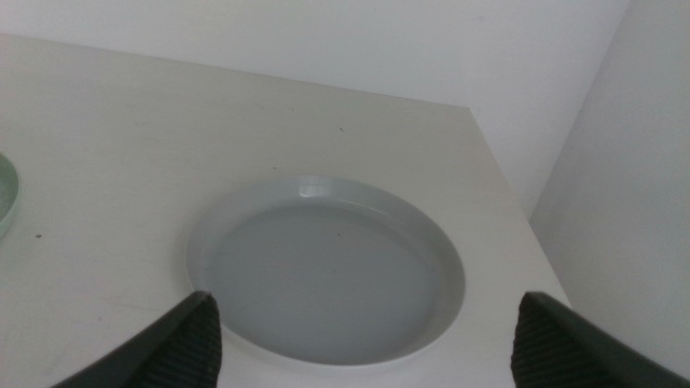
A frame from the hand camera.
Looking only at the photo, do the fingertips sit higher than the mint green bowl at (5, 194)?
No.

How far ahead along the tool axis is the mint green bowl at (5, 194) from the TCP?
About 22.8 cm.

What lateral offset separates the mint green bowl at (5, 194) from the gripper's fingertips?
25.1 cm left.

